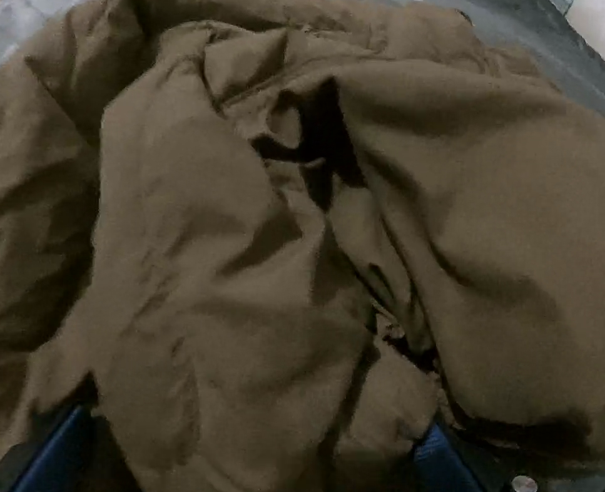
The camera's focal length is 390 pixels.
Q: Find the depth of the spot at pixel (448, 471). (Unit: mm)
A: 75 mm
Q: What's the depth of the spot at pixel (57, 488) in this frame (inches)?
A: 2.5 in
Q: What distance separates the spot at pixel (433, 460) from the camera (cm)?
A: 8.1 cm
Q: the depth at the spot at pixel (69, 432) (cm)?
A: 7.3 cm
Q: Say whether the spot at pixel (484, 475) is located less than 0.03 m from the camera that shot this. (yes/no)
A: no
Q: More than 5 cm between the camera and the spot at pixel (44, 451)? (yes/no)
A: yes
